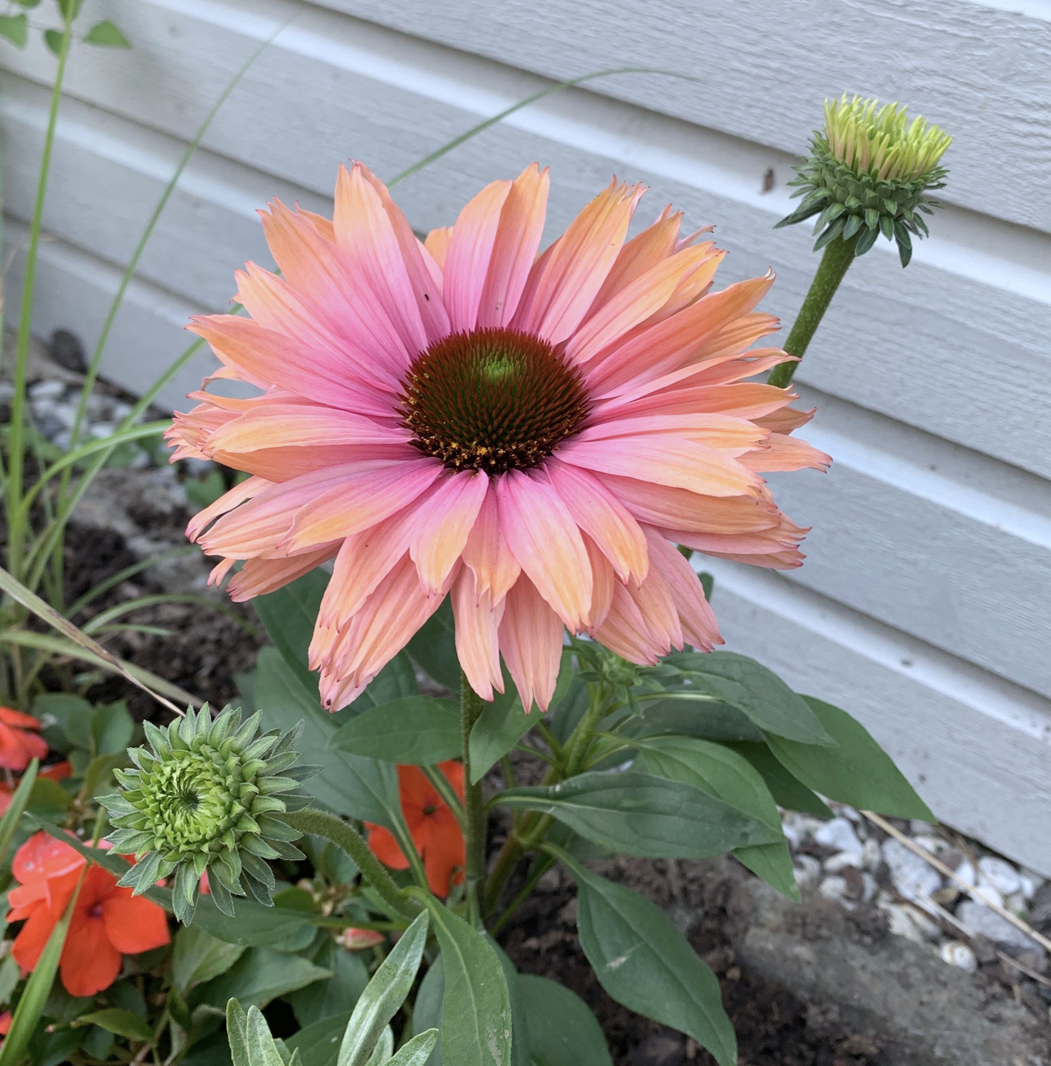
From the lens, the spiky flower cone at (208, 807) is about 0.205 meters away.
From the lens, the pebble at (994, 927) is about 0.383 meters away.
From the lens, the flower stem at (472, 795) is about 0.258 meters away.
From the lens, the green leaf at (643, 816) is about 0.254 meters away.
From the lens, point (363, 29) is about 0.401 meters away.
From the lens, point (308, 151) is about 0.433 meters away.
